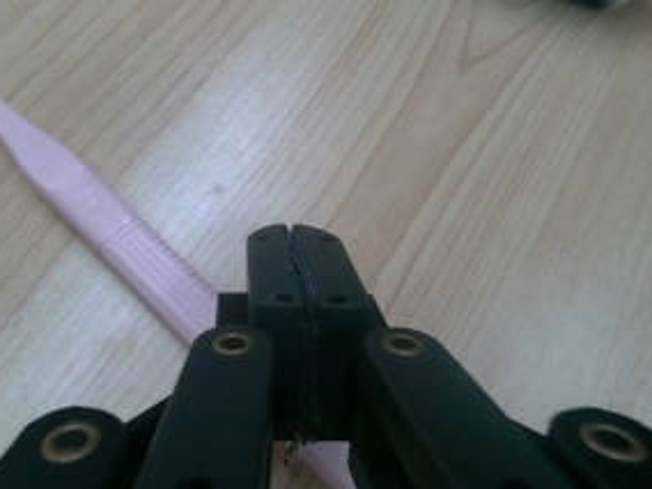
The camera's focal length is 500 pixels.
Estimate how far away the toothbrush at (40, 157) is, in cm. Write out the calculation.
True size ~ 1.1 cm
Endpoints: (24, 174), (56, 141)
Size in pixels = sqrt((56 - 24)**2 + (174 - 141)**2) = 46 px
Depth = focal length * true size / size in pixels = 500 * 1.1 / 46 = 12.0 cm
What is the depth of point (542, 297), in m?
0.124
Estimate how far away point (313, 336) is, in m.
0.082
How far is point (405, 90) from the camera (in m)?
0.140
